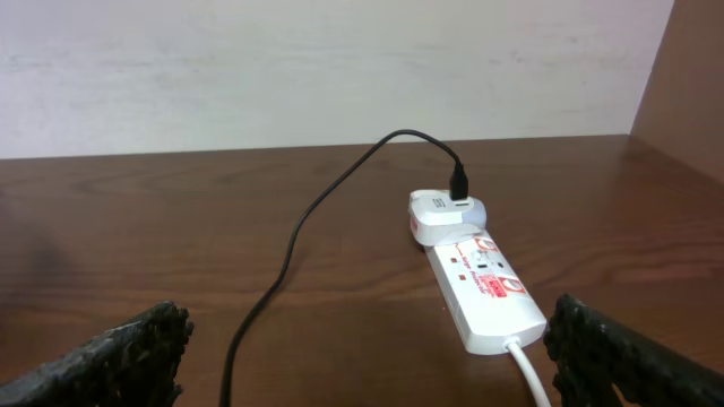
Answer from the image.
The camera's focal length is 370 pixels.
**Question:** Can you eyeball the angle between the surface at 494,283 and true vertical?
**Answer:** 90°.

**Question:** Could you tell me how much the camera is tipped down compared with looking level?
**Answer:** 32°.

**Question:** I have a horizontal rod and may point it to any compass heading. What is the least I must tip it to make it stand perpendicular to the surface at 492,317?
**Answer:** 84°.

